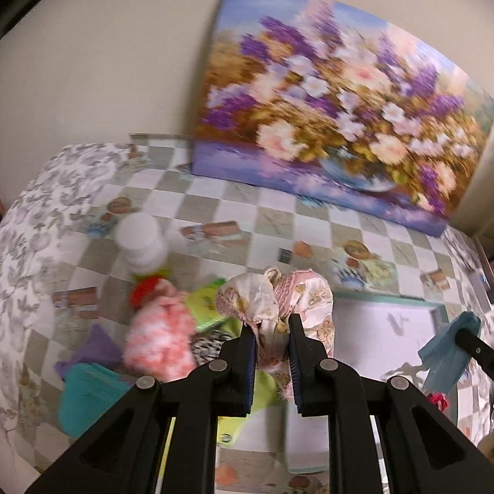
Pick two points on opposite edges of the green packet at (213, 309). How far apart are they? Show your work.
Physical size: about 4.9 cm
Opposite edges: (202, 287), (220, 323)
Size in pixels = sqrt((220 - 202)^2 + (323 - 287)^2) = 40 px
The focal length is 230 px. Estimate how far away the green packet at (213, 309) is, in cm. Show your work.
Depth = focal length * physical size / size in pixels = 230 * 4.9 / 40 = 28.2 cm
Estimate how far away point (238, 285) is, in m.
0.124
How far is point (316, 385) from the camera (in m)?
0.070
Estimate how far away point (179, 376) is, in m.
0.224
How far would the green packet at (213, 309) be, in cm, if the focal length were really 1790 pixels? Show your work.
Depth = focal length * physical size / size in pixels = 1790 * 4.9 / 40 = 219.3 cm
